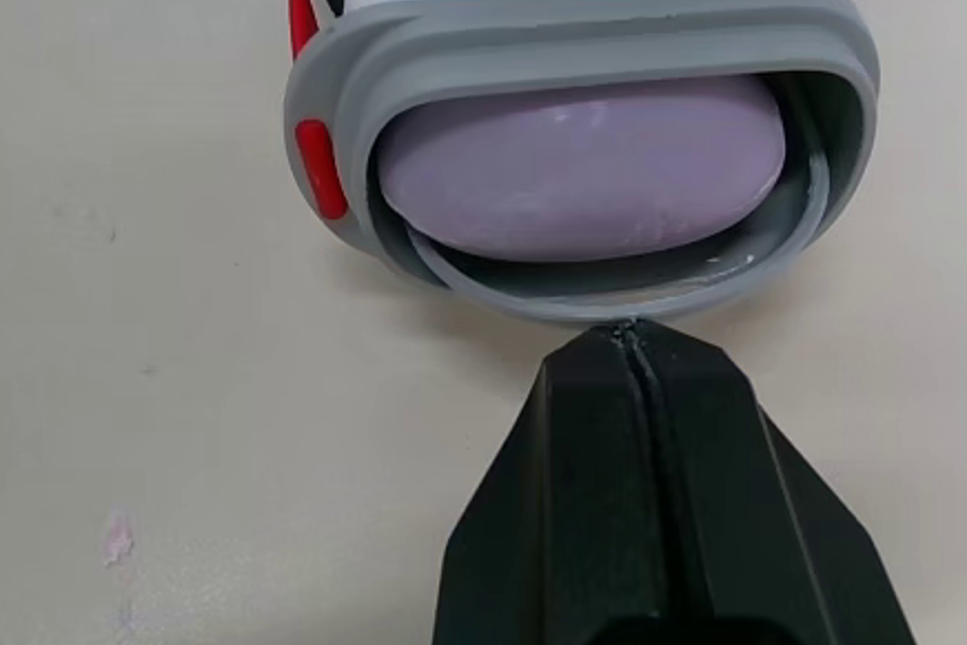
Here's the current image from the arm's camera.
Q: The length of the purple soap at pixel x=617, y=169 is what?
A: 4.9 cm.
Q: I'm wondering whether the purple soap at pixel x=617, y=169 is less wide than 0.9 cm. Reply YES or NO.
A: NO.
